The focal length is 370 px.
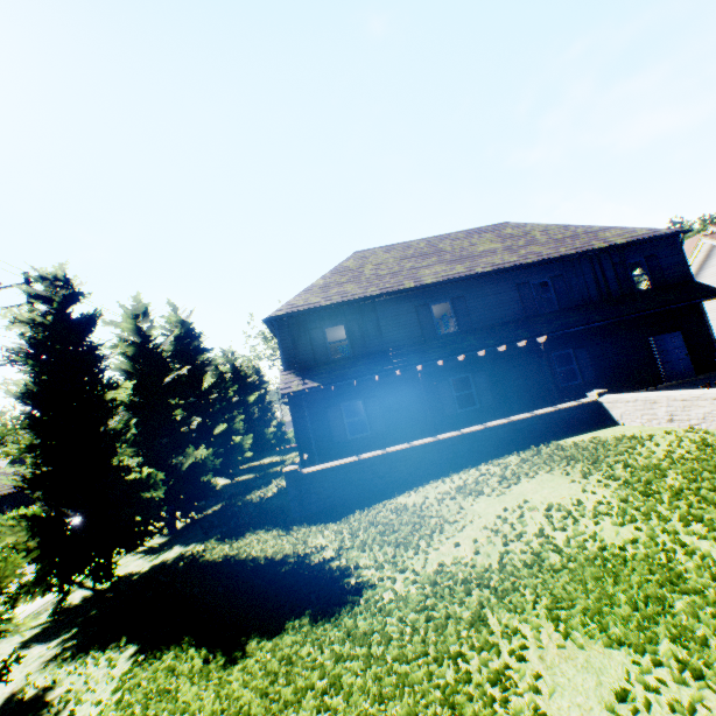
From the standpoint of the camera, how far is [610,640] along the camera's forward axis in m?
3.38

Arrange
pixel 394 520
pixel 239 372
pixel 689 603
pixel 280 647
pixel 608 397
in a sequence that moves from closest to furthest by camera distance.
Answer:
pixel 689 603
pixel 280 647
pixel 394 520
pixel 608 397
pixel 239 372

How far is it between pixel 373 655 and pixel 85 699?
5393 mm

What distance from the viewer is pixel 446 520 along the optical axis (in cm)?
757

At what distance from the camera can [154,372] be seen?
17184 mm

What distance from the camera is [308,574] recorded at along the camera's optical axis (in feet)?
24.3

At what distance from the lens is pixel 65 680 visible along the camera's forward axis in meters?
6.98

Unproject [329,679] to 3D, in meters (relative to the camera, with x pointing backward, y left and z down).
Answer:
(-4.12, 0.32, 3.55)

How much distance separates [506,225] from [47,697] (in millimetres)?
26270

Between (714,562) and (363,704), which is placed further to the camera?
(714,562)

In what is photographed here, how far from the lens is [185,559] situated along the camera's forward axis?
11.5m

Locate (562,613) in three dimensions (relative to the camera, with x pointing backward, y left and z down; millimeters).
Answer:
(-3925, -2140, 2679)

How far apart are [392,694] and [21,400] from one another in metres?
13.0

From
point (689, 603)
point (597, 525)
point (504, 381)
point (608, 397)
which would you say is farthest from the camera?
point (504, 381)

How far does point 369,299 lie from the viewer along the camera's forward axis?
656 inches

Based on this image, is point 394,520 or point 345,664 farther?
point 394,520

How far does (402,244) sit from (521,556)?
65.6 ft

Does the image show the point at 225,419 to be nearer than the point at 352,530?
No

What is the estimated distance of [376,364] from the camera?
15842 mm

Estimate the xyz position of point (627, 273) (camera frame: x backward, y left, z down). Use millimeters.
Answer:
(-18153, -13052, -4101)

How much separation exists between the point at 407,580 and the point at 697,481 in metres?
4.86

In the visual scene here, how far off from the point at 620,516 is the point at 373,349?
39.4ft

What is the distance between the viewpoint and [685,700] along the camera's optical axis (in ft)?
8.93
